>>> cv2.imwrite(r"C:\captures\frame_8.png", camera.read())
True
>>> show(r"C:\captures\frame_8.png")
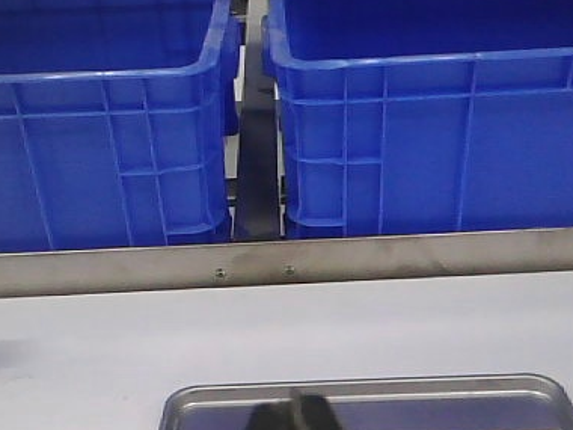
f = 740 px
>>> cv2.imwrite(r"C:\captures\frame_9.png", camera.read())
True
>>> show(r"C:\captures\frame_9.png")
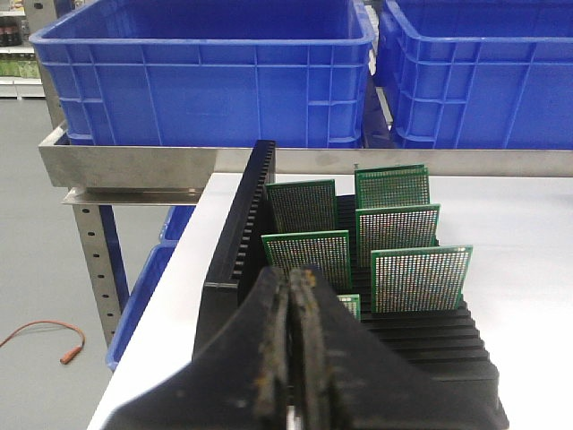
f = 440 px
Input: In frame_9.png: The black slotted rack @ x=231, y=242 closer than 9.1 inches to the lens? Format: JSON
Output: {"estimate": false}
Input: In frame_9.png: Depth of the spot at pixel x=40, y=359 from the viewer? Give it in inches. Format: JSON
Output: {"estimate_in": 48.5}
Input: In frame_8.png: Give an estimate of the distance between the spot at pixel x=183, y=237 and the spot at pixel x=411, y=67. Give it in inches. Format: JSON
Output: {"estimate_in": 8.8}
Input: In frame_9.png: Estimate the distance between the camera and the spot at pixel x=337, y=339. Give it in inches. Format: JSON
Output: {"estimate_in": 3.2}
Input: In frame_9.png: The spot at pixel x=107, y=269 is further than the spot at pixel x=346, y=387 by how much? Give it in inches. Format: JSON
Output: {"estimate_in": 30.9}
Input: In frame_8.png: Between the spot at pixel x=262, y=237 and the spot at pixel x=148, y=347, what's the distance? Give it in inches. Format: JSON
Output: {"estimate_in": 5.4}
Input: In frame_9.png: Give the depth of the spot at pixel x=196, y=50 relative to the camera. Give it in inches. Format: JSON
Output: {"estimate_in": 20.9}
